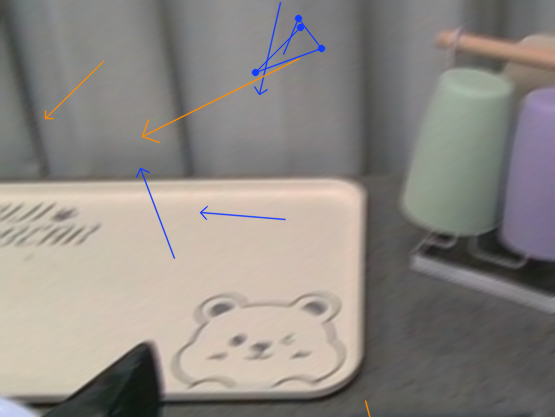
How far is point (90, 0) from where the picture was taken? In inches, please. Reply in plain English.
That's 27.1 inches.

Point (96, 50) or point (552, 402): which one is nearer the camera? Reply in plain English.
point (552, 402)

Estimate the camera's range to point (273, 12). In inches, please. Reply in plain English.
Estimated at 26.3 inches.

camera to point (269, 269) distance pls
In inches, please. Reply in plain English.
Maybe 25.1 inches.

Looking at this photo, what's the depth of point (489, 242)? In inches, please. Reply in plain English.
Maybe 23.9 inches.

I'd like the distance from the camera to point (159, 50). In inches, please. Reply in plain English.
That's 28.3 inches.

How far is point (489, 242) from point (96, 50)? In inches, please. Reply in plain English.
I'd say 15.4 inches.

